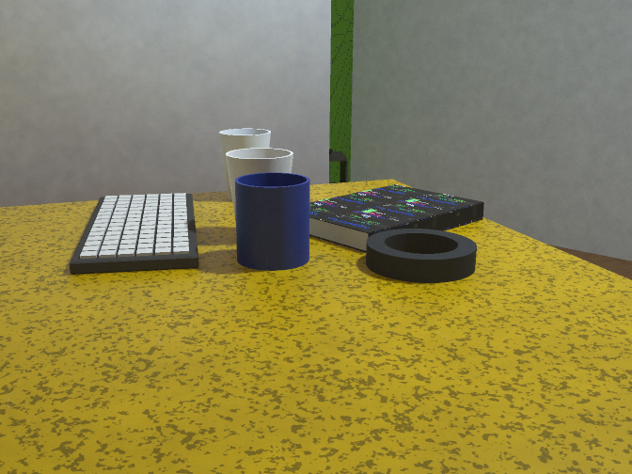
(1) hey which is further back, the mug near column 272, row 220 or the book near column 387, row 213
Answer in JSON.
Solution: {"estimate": "book"}
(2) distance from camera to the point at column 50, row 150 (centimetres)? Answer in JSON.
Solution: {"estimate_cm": 128.8}
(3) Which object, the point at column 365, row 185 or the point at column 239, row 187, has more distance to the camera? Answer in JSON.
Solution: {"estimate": "point at column 365, row 185"}
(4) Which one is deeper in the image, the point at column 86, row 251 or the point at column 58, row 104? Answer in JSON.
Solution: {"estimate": "point at column 58, row 104"}
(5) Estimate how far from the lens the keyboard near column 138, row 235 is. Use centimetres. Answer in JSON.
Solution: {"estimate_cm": 79.8}
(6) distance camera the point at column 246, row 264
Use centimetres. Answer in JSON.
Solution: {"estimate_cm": 73.5}
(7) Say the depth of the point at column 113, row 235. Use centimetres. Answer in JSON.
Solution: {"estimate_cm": 78.7}
